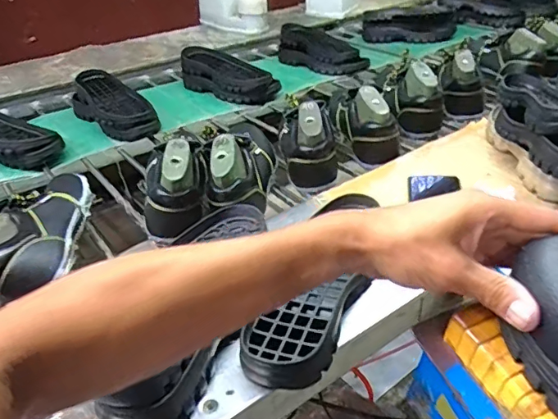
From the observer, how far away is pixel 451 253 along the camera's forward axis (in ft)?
1.039

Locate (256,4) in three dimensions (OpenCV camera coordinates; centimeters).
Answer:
(-6.8, -63.8, 157.1)

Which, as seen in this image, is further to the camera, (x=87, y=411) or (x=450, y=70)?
(x=450, y=70)

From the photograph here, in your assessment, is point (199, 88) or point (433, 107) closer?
point (433, 107)

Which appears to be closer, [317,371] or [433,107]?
[317,371]

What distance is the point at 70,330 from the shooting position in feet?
0.932

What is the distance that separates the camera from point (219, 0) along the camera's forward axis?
1649 mm

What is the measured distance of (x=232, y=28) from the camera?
1.560 meters

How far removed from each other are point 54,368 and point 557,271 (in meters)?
0.295

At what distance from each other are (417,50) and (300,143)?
0.868 meters

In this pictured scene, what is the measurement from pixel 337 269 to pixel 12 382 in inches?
7.81

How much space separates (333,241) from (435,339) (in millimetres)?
118

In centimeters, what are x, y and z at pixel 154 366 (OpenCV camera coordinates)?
(-7.9, 10.0, 32.3)

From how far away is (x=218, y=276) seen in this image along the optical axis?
0.317 metres

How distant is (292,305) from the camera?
53.4cm

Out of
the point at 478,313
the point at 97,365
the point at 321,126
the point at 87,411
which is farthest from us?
the point at 321,126

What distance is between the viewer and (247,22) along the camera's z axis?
1565 mm

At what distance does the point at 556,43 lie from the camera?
3.725 ft

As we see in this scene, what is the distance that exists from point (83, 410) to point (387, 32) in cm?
140.5

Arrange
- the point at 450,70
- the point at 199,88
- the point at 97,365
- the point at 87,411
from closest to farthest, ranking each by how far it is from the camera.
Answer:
the point at 97,365 → the point at 87,411 → the point at 450,70 → the point at 199,88

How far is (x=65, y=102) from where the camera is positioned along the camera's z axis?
1.242m

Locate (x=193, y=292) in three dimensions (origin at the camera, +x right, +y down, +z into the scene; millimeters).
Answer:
(-52, 51, 312)

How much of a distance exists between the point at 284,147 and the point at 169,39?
0.865m
